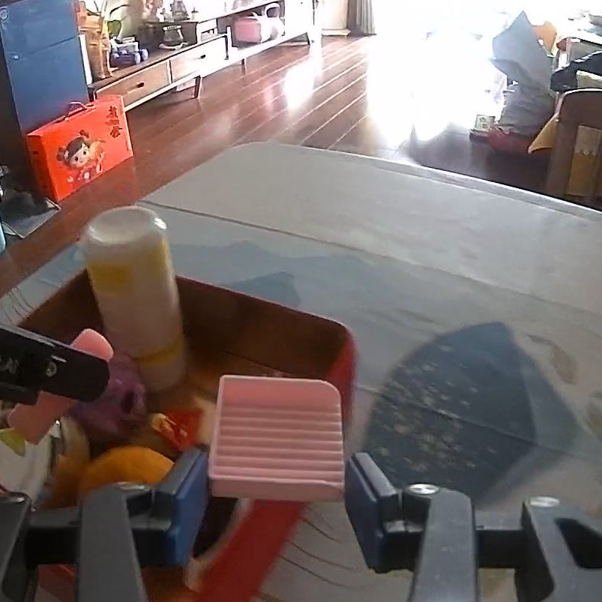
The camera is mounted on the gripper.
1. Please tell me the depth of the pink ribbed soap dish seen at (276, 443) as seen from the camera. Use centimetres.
Approx. 15 centimetres.
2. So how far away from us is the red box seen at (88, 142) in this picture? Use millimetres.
Approx. 2186 millimetres.
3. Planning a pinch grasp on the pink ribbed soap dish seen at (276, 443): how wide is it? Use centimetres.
Approx. 4 centimetres.
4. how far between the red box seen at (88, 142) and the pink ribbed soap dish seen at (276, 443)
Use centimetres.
Approx. 235 centimetres.
